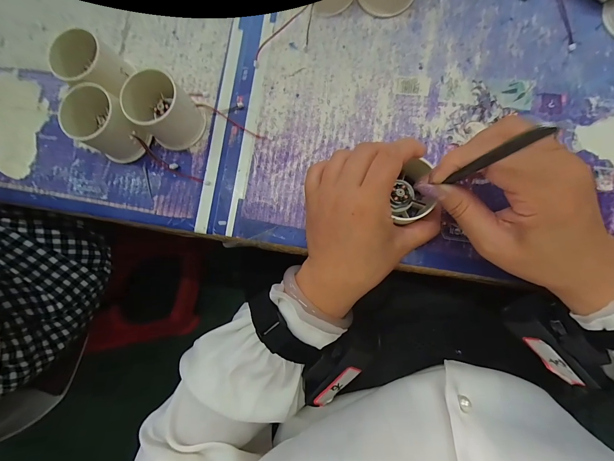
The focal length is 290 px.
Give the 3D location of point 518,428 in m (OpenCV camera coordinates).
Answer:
(0.132, 0.124, 0.180)

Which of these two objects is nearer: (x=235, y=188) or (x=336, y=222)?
(x=336, y=222)

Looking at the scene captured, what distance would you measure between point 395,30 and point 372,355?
0.996ft

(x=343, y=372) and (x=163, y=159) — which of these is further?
(x=163, y=159)

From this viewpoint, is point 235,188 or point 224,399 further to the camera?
point 235,188

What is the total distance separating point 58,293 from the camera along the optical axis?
1.412ft

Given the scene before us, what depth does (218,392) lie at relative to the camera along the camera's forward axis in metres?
0.23

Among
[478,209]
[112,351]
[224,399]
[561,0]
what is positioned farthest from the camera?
[112,351]

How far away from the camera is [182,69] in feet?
0.97

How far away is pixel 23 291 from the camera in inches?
16.23

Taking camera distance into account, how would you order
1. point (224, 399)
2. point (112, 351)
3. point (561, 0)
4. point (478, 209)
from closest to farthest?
point (478, 209) → point (224, 399) → point (561, 0) → point (112, 351)

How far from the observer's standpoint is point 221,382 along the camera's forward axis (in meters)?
0.23

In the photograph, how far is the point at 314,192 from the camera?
0.789 ft

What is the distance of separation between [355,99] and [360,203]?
0.425 feet

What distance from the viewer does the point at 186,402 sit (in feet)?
0.80

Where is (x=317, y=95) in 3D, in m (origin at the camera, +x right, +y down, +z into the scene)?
(0.010, -0.132, 0.280)

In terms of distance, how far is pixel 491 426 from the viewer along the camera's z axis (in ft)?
0.59

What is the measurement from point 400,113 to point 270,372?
25.7 cm

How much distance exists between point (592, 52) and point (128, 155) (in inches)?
17.23

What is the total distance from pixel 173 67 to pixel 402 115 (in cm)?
23.8

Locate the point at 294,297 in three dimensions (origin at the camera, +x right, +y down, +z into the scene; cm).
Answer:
(-1.0, 5.3, 22.8)

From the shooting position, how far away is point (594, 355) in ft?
0.66

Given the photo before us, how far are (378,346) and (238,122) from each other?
248 millimetres
